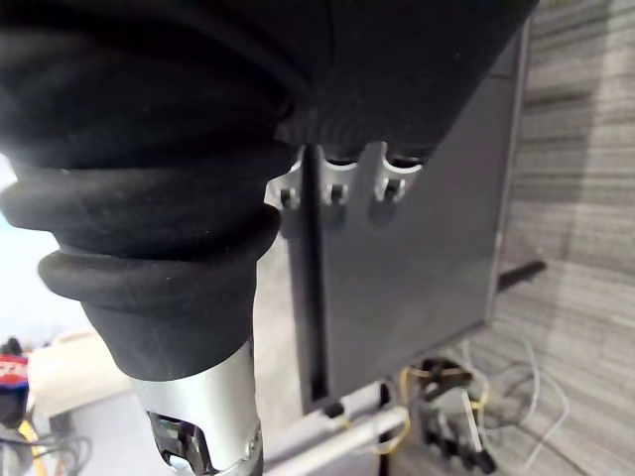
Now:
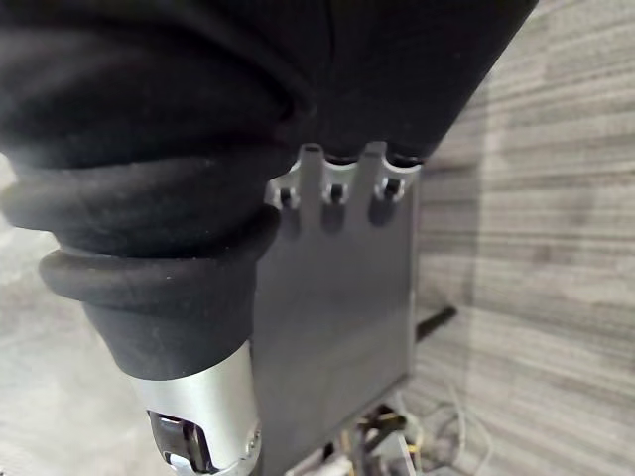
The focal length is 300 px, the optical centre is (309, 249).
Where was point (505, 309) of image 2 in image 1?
[607, 263]
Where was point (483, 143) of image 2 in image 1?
[601, 66]
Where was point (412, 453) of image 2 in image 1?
[475, 409]
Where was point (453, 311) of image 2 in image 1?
[542, 265]
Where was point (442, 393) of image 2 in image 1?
[516, 351]
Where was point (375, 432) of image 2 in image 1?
[435, 386]
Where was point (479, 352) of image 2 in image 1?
[567, 310]
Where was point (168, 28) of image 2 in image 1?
on the gripper
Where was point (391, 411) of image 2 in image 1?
[456, 366]
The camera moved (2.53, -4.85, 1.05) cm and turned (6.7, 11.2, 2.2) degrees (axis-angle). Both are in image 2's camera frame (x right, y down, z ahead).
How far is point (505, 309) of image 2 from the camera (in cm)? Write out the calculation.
In image 1: (607, 263)
Lens distortion: small
Without the rotation = (607, 263) rotated by (-6.7, -11.2, -2.2) degrees = (511, 285)
Shift in y = 285 - 309 = -24 px
Pixels from centre = 285 - 249 = 36 px
Depth = (focal length * move down - pixels from centre * move ahead) / shift = (300 * (-4.85) - 36 * 1.05) / (-24) = (-1455 - 37.8) / (-24) = -1492.8 / (-24) = 62.2 cm
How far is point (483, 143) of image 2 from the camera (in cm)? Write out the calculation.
In image 1: (601, 66)
Lens distortion: too large to triangulate
Depth ~ 59.2 cm
